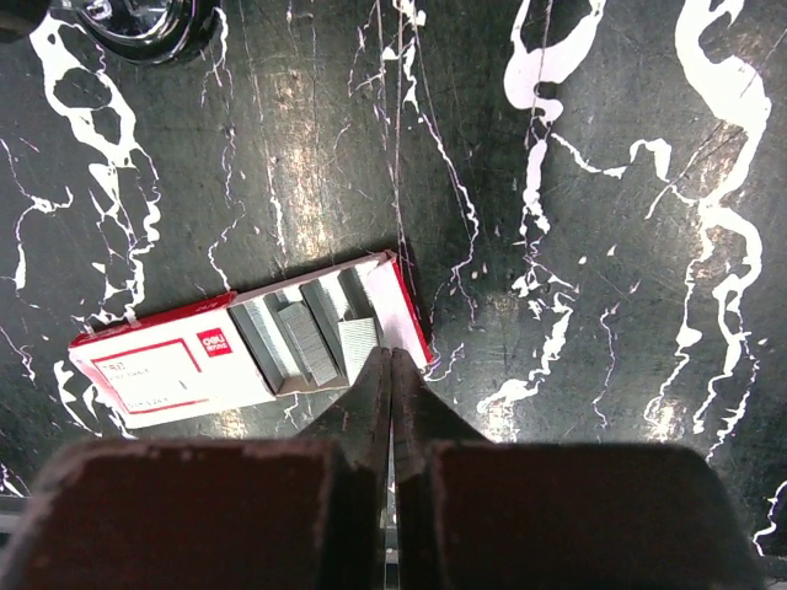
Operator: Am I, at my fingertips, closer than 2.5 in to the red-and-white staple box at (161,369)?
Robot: No
